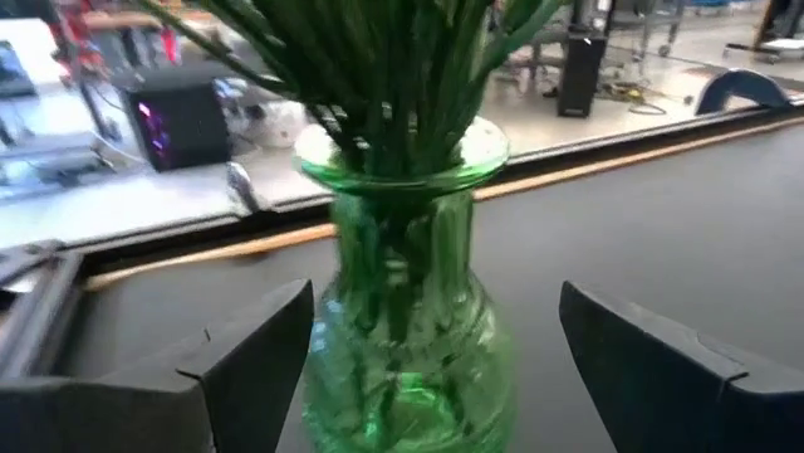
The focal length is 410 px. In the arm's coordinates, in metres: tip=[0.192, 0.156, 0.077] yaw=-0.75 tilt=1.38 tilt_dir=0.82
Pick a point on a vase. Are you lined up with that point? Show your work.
Vase: at (408, 373)
Where the gripper would land if it went straight down: (441, 336)
Error right in the picture: about -0.009 m
Error up in the picture: about -0.002 m
Picture right, in the arm's axes = (cos(yaw), sin(yaw)) = (cos(-0.75), sin(-0.75)) = (0.732, -0.682)
Picture up, in the arm's axes = (-sin(yaw), cos(yaw)) = (0.682, 0.732)
Move = error right * picture right + error up * picture up = -0.009 * (0.732, -0.682) + (-0.002) * (0.682, 0.732) = (-0.008, 0.005) m
Target = tip + move = (0.192, 0.156) + (-0.008, 0.005) = (0.184, 0.161) m
Length of the move = sqrt((-0.008)^2 + 0.005^2) = 0.009 m
Lined up (within 0.02 m)? 0.009 < 0.02, so yes
